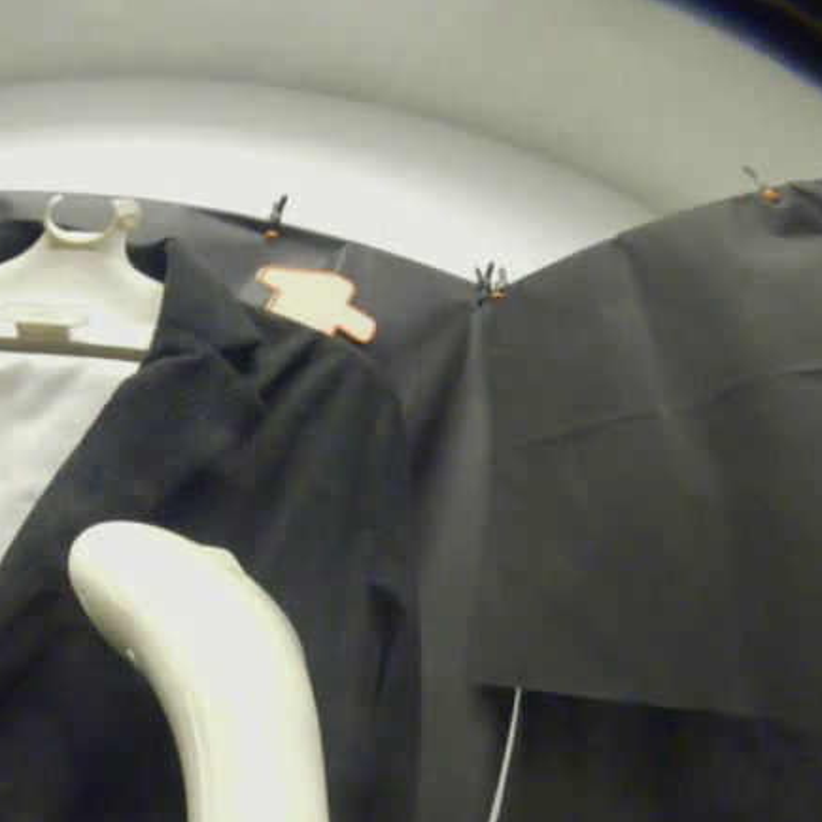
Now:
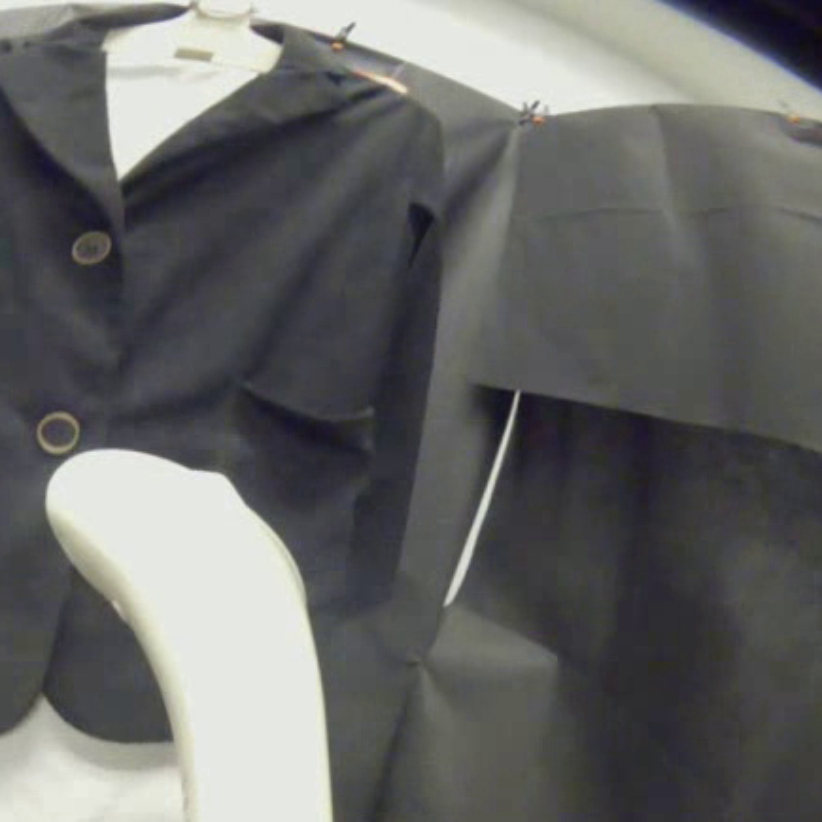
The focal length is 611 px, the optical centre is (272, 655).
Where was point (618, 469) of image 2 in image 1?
[639, 762]
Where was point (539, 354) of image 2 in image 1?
[542, 638]
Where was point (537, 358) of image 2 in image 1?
[540, 643]
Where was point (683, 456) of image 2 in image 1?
[711, 745]
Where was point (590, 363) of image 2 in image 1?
[600, 646]
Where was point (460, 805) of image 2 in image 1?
out of view
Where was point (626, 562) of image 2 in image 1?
out of view
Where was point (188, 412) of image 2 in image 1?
out of view
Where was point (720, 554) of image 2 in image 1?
out of view
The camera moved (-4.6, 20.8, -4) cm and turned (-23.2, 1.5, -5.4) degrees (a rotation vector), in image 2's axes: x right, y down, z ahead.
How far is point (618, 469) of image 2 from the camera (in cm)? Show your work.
In image 1: (639, 762)
Lens distortion: too large to triangulate
Estimated depth ≈ 71.5 cm
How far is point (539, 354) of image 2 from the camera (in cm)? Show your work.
In image 1: (542, 638)
Lens distortion: too large to triangulate
Estimated depth ≈ 68.7 cm
